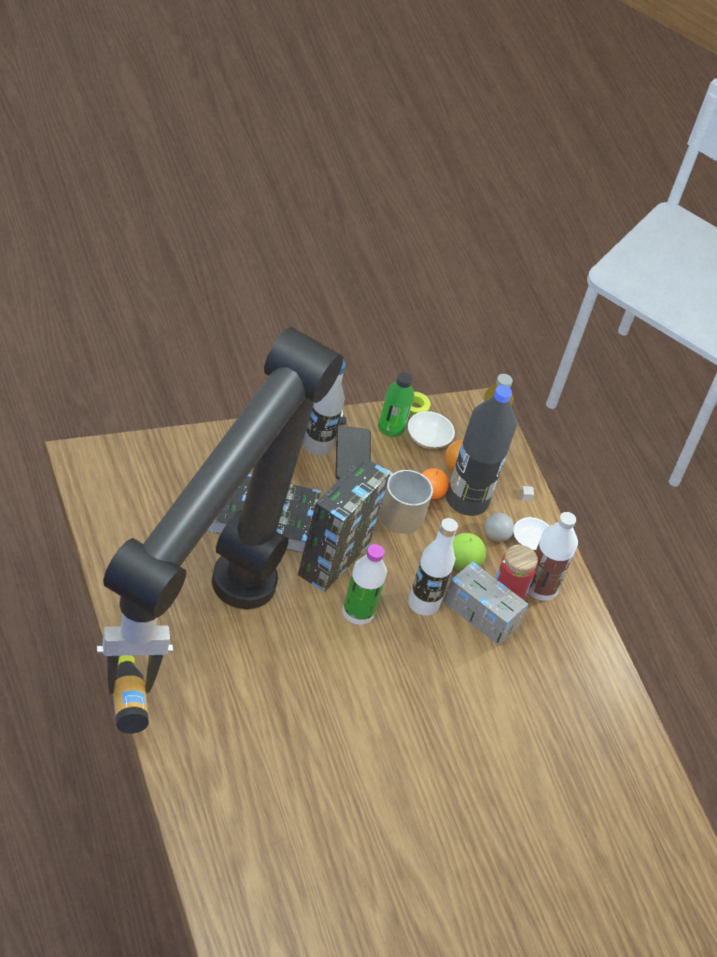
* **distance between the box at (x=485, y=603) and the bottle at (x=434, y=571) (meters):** 0.12
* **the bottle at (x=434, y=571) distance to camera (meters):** 3.73
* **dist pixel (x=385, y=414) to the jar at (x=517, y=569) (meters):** 0.48
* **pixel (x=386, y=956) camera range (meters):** 3.35
